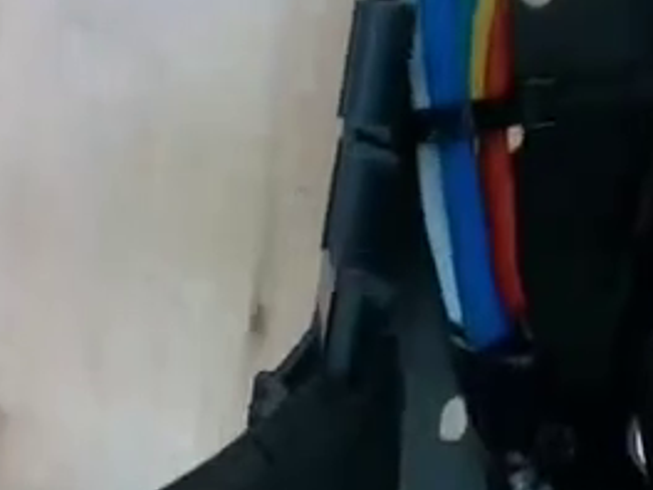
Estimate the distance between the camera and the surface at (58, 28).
142 millimetres
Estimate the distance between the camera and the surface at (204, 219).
152 millimetres
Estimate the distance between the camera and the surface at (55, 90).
145 millimetres
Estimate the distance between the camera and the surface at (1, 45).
142 millimetres
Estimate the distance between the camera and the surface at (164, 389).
161 millimetres
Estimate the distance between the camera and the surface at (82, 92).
145 millimetres
